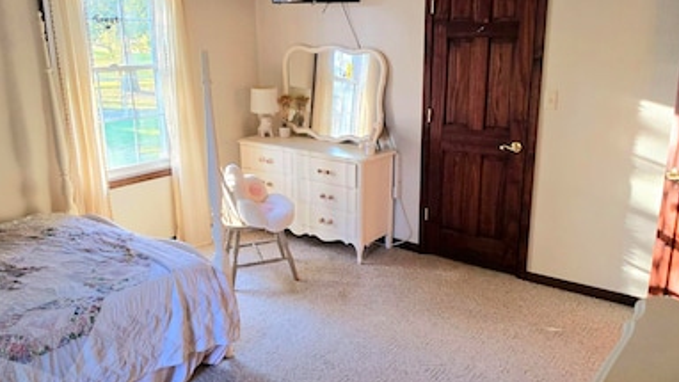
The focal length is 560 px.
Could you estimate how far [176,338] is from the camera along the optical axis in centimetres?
258

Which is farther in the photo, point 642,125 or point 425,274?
point 425,274

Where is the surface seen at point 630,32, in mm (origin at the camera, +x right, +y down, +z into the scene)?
(1649, -895, 3136)

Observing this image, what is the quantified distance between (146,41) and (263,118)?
1071mm

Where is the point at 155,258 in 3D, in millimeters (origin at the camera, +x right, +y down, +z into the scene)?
(-884, 328, 2768)

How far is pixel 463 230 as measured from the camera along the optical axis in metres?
4.10

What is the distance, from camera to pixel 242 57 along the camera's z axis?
4.75 meters

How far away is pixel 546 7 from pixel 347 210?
1.88 m

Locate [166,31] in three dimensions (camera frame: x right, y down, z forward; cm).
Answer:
(-122, -113, 410)

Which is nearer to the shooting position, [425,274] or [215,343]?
[215,343]

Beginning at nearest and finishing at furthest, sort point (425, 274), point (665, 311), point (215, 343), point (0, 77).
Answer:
point (665, 311)
point (215, 343)
point (0, 77)
point (425, 274)

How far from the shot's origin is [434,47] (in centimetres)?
394

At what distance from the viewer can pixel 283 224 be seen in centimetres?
365

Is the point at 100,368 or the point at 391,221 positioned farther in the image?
the point at 391,221

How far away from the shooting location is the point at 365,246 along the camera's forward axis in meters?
4.20

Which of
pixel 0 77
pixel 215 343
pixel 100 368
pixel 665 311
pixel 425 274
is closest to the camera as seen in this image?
pixel 665 311

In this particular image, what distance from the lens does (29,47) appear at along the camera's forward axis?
3.46m

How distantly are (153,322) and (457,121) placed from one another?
2.44 metres

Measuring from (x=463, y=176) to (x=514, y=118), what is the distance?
1.87 ft

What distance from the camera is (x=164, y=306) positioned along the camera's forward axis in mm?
2555

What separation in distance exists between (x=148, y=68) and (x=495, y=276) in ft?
9.46

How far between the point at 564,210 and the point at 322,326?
172cm

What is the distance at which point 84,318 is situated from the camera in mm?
2301
